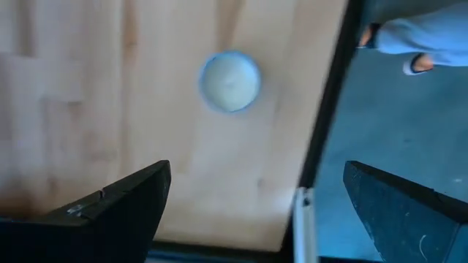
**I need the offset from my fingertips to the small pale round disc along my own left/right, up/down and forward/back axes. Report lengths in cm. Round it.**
left by 2 centimetres, then up by 2 centimetres, then forward by 14 centimetres

